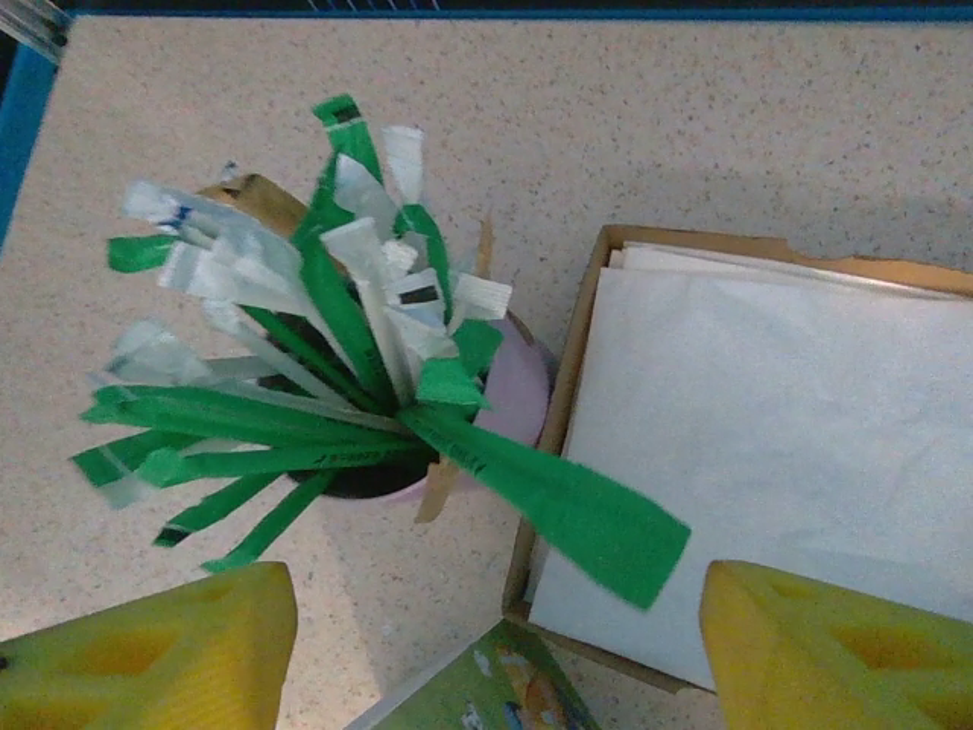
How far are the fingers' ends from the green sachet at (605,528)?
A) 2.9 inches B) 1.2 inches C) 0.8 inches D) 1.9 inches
C
